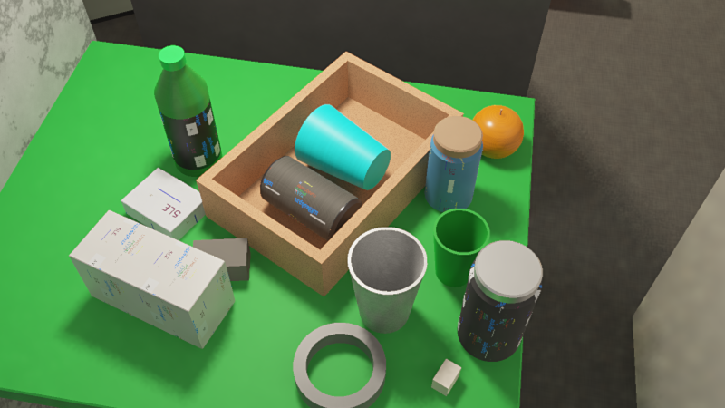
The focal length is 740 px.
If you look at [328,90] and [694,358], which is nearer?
[328,90]

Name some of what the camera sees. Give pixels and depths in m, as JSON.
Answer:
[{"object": "can", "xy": [307, 197], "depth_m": 0.912}, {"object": "box", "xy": [155, 277], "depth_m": 0.811}, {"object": "jar", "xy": [453, 163], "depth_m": 0.892}]

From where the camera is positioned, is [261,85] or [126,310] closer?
[126,310]

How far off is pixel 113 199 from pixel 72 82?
0.805 feet

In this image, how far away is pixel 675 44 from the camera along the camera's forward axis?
6.864 feet

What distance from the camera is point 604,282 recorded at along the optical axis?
161.5cm

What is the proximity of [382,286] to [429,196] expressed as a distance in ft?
0.479

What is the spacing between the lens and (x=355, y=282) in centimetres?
79.0

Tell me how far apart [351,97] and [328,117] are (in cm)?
14.7

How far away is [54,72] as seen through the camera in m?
1.086

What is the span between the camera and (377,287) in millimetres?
898

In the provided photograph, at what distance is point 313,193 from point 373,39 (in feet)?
1.617

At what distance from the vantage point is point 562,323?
5.099 feet

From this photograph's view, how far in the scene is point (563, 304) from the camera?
5.190 ft

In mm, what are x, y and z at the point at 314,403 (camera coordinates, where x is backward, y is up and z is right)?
(-799, -216, -52)

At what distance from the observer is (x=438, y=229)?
0.874m

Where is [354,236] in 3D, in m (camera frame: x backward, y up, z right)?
(-0.883, -0.039, -0.009)

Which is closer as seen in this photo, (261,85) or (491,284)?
(491,284)
